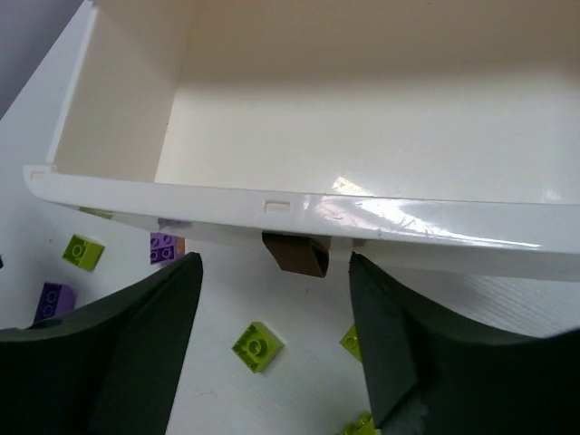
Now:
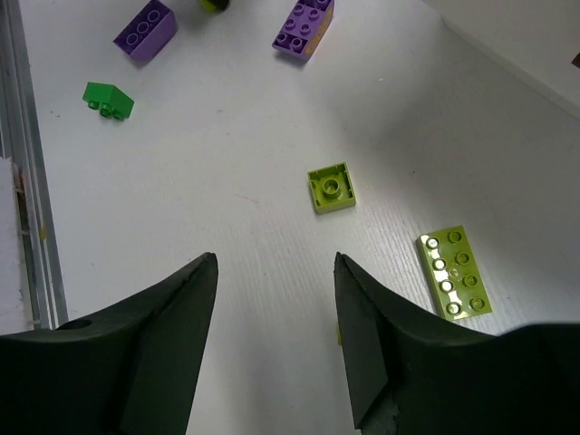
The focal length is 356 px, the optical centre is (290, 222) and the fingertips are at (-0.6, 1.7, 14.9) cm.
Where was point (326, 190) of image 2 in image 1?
[255, 350]
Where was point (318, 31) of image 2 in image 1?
[177, 233]
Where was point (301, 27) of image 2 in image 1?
[163, 239]
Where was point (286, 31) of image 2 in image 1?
[155, 248]
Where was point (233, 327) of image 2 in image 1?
out of view
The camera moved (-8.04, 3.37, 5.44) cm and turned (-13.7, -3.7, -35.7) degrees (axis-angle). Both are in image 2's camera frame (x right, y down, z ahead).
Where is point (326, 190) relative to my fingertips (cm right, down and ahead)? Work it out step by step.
In image 1: (255, 350)
Lens distortion: small
With the camera's turn undone = (255, 350) rotated by (13.7, 3.7, 35.7) degrees = (238, 230)
Shift in x = 238 - 326 = -88 px
Pixels from centre = 238 - 290 = -52 px
Depth = (focal length * move right - pixels from centre * move ahead) / shift = (356 * (-8.04) - (-52) * 5.44) / (-88) = (-2862.24 - (-282.88)) / (-88) = -2579.36 / (-88) = 29.3 cm
Right of the camera = (x - centre x) * depth / focal length = (326 - 290) * 29.3 / 356 = 3.0 cm
Down from the camera = (y - centre y) * depth / focal length = (190 - 222) * 29.3 / 356 = -2.6 cm
Offset = (right, down, depth) - fingertips = (3.0, -2.6, 29.3) - (-0.6, 1.7, 14.9) = (3.6, -4.3, 14.4) cm
Between the fingers? no
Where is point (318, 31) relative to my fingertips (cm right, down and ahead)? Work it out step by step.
In image 1: (177, 233)
Lens distortion: small
With the camera's turn undone = (177, 233) rotated by (13.7, 3.7, 35.7) degrees = (238, 89)
Shift in x = 238 - 318 = -80 px
Pixels from centre = 238 - 290 = -52 px
Depth = (focal length * move right - pixels from centre * move ahead) / shift = (356 * (-8.04) - (-52) * 5.44) / (-80) = (-2862.24 - (-282.88)) / (-80) = -2579.36 / (-80) = 32.2 cm
Right of the camera: about 2.6 cm
Down from the camera: about -17.5 cm
Offset = (right, down, depth) - fingertips = (2.6, -17.5, 32.2) - (-0.6, 1.7, 14.9) = (3.2, -19.2, 17.3) cm
Between the fingers? no
